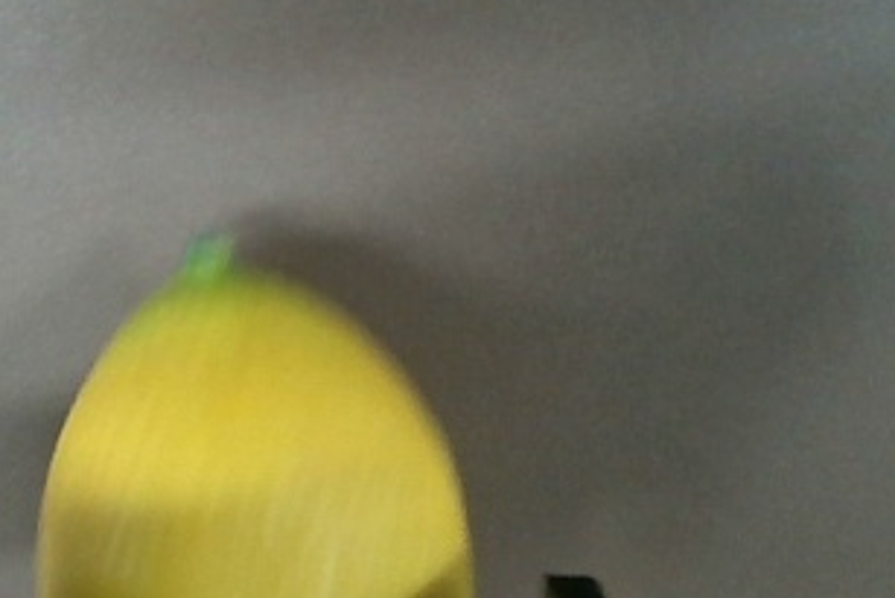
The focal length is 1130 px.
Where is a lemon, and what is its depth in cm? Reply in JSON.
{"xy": [258, 573], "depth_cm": 14.2}
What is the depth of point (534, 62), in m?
0.193
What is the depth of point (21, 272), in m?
0.194
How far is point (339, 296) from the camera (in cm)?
19.9
